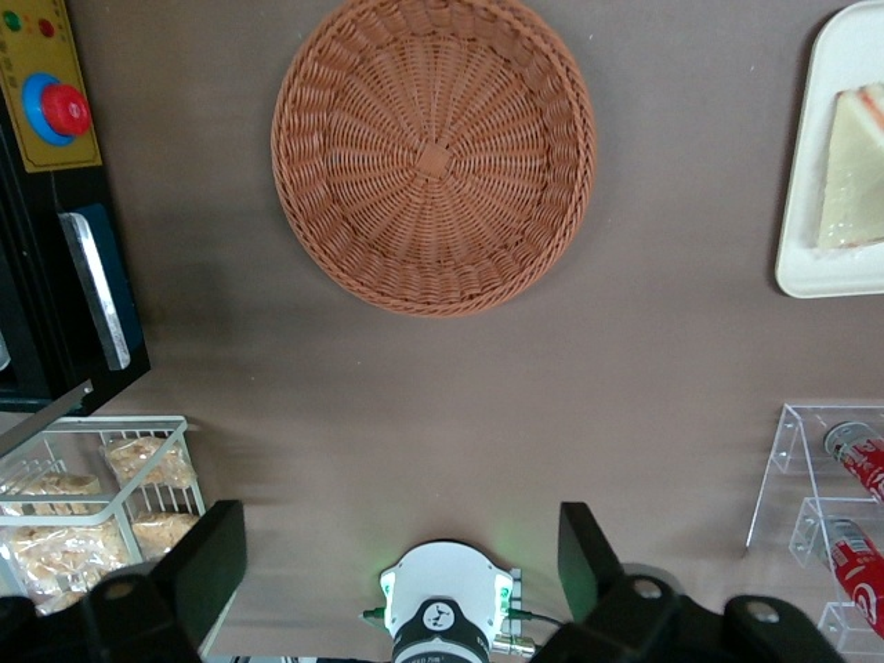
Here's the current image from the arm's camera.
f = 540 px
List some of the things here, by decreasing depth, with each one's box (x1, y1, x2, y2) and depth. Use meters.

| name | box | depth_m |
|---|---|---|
| plastic wrapped bread | [133, 512, 199, 559] | 0.713 |
| white wire basket | [0, 416, 206, 606] | 0.710 |
| plastic wrapped bread | [102, 436, 196, 489] | 0.667 |
| clear acrylic rack | [746, 405, 884, 663] | 0.665 |
| plastic wrapped bread | [0, 472, 101, 515] | 0.609 |
| plastic wrapped bread | [8, 519, 131, 602] | 0.570 |
| round wicker basket | [272, 0, 595, 316] | 0.523 |
| black toaster oven | [0, 0, 149, 413] | 0.494 |
| white rectangular plate | [776, 0, 884, 298] | 0.470 |
| red emergency stop button | [40, 83, 91, 137] | 0.467 |

